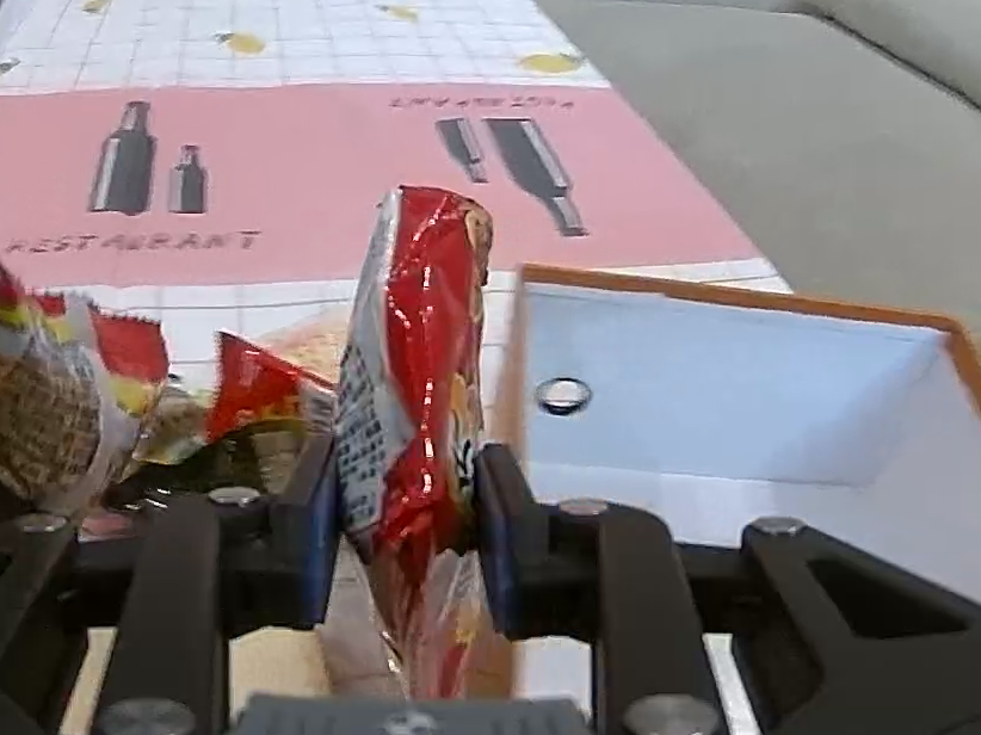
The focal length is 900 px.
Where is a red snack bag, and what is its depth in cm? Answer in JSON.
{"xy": [409, 375], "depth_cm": 12.2}
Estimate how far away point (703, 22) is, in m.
1.01
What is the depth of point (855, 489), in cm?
40.1
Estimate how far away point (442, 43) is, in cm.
86.5
